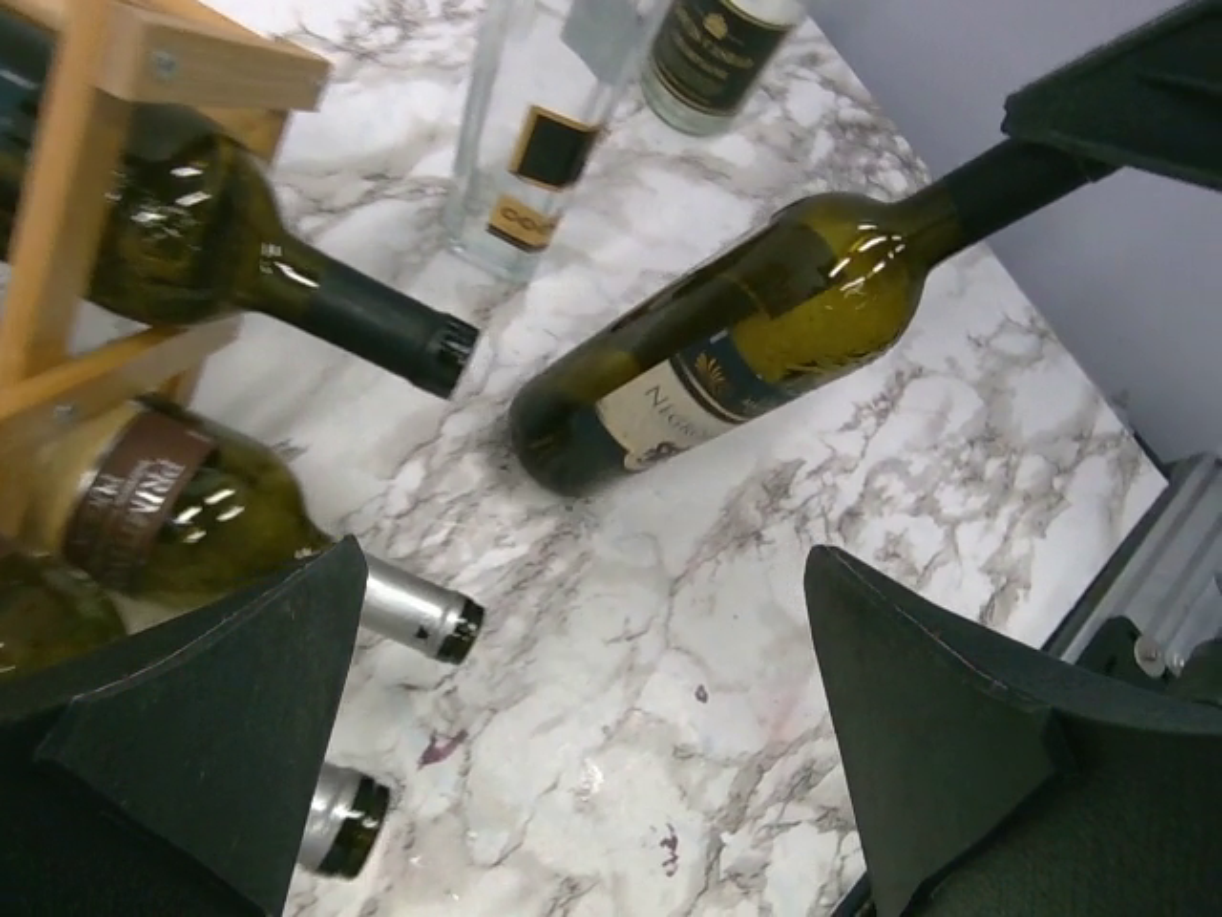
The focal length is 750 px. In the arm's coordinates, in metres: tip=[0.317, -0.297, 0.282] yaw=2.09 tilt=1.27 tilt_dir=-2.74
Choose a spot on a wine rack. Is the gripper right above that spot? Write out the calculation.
Wine rack: pixel (125, 52)
Going straight down, the gripper lands at: (450, 663)
Error right in the picture ≈ -0.109 m
Error up in the picture ≈ 0.121 m
Picture right, in the arm's axes = (cos(yaw), sin(yaw)) = (cos(2.09), sin(2.09)) = (-0.496, 0.868)
Picture up, in the arm's axes = (-sin(yaw), cos(yaw)) = (-0.868, -0.496)
Move = error right × picture right + error up × picture up = -0.109 × (-0.496, 0.868) + 0.121 × (-0.868, -0.496) = (-0.051, -0.155) m
New position = tip + move = (0.317, -0.297) + (-0.051, -0.155) = (0.266, -0.452) m
Distance to move = √((-0.051)² + (-0.155)²) = 0.163 m
Lined up (within 0.02 m)? 0.163 ≥ 0.02, so no
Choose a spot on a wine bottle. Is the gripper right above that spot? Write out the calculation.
Wine bottle: pixel (167, 505)
Going straight down, the gripper lands at: (450, 663)
Error right in the picture ≈ -0.107 m
Error up in the picture ≈ 0.047 m
Picture right, in the arm's axes = (cos(yaw), sin(yaw)) = (cos(2.09), sin(2.09)) = (-0.496, 0.868)
Picture up, in the arm's axes = (-sin(yaw), cos(yaw)) = (-0.868, -0.496)
Move = error right × picture right + error up × picture up = -0.107 × (-0.496, 0.868) + 0.047 × (-0.868, -0.496) = (0.012, -0.116) m
New position = tip + move = (0.317, -0.297) + (0.012, -0.116) = (0.329, -0.413) m
Distance to move = √(0.012² + (-0.116)²) = 0.117 m
Lined up (within 0.02 m)? 0.117 ≥ 0.02, so no
